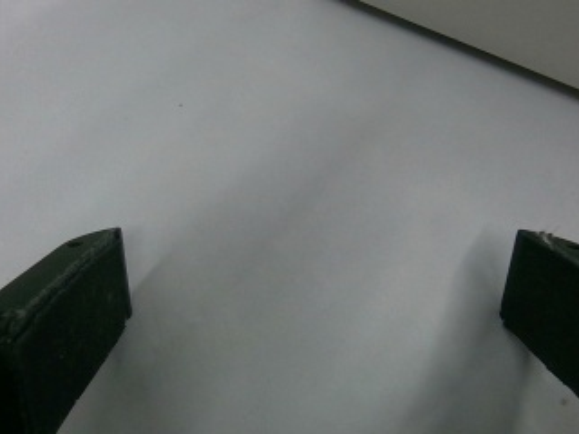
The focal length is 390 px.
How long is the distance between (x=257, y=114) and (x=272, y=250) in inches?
1.84

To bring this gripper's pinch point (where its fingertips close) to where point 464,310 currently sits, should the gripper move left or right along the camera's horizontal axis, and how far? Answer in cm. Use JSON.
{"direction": "right", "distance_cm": 3.8}

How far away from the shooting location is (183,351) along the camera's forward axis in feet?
0.32

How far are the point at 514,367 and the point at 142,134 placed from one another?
0.12m

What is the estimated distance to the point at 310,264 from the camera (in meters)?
0.11

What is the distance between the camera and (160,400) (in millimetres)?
91

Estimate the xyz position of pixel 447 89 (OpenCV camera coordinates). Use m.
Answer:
(0.053, -0.043, 0.133)

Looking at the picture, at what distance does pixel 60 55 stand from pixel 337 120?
10.0cm

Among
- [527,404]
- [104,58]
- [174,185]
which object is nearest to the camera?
[527,404]

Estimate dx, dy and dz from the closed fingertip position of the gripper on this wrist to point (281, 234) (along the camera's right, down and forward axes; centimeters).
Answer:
(-0.9, -0.3, -0.4)

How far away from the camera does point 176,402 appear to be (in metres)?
0.09

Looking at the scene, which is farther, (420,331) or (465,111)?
(465,111)

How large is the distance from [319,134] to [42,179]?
0.279ft

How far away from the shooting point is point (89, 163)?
0.12m

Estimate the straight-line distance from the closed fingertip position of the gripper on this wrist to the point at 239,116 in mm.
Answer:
48

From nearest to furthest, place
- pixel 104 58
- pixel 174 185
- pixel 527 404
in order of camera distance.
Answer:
pixel 527 404, pixel 174 185, pixel 104 58

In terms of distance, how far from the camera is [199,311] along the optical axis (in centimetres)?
10.0

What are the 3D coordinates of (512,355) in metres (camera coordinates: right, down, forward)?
(0.053, 0.033, 0.093)

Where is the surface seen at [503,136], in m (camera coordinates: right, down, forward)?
(0.068, -0.026, 0.125)

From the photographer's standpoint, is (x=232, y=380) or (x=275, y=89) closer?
(x=232, y=380)

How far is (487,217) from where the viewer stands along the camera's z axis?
4.45 inches

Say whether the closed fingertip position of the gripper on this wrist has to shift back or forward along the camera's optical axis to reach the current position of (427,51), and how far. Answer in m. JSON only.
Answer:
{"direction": "forward", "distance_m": 0.027}

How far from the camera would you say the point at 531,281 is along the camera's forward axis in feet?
0.27

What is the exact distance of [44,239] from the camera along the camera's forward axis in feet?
0.35

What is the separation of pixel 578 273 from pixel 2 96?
166 millimetres

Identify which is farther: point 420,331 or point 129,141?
point 129,141

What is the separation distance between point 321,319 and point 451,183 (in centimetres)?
5.7
